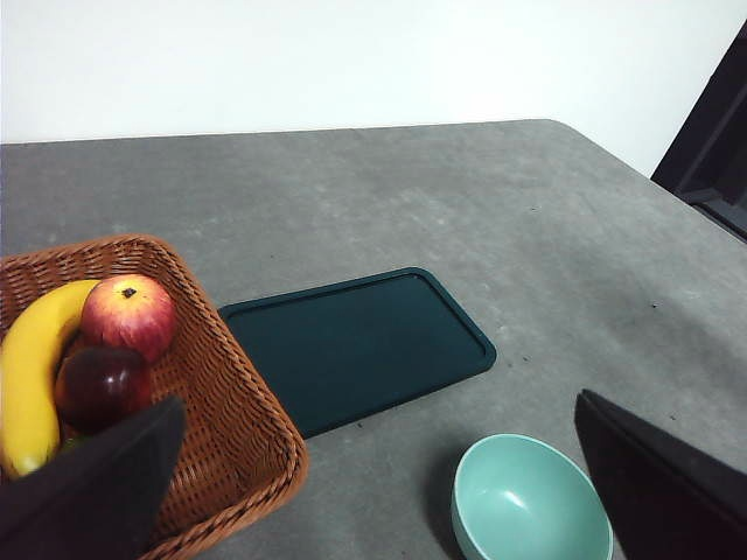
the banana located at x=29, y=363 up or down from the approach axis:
down
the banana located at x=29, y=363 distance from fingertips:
36.4 centimetres
